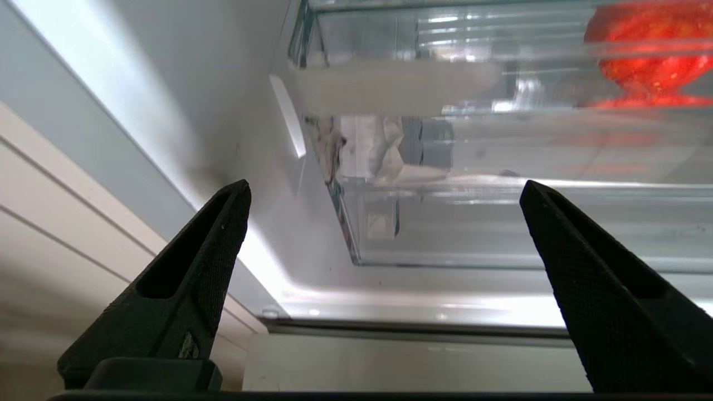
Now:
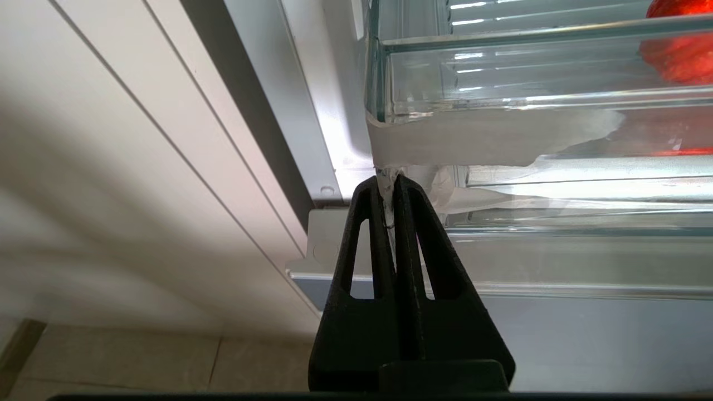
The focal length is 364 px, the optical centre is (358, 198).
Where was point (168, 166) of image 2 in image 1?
[101, 289]
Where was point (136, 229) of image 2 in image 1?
[74, 327]
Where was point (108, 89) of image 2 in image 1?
[15, 233]
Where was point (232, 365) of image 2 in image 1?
out of view
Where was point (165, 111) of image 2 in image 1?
[87, 251]
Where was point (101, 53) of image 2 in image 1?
out of view
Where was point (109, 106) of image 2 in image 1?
[19, 244]
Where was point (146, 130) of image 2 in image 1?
[68, 263]
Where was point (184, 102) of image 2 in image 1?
[108, 246]
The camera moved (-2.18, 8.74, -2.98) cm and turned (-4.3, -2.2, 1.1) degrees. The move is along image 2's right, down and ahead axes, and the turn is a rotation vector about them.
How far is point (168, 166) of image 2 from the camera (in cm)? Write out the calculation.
Match in image 1: (101, 289)
Lens distortion: small
Without the rotation = (101, 289) rotated by (4.3, 2.2, -1.1) degrees = (127, 263)
Parallax in y = 263 − 166 = 97 px
Pixels from centre = 263 − 198 = 65 px
Depth = (focal length × move down − pixels from centre × move ahead) / parallax = (364 × 8.74 − 65 × (-2.98)) / 97 = (3181.36 − (-193.7)) / 97 = 3375.06 / 97 = 34.8 cm
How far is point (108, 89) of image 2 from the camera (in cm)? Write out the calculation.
Match in image 1: (15, 233)
Lens distortion: small
Without the rotation = (15, 233) rotated by (4.3, 2.2, -1.1) degrees = (42, 211)
Parallax in y = 211 − 89 = 122 px
Pixels from centre = 211 − 198 = 13 px
Depth = (focal length × move down − pixels from centre × move ahead) / parallax = (364 × 8.74 − 13 × (-2.98)) / 122 = (3181.36 − (-38.74)) / 122 = 3220.1 / 122 = 26.4 cm
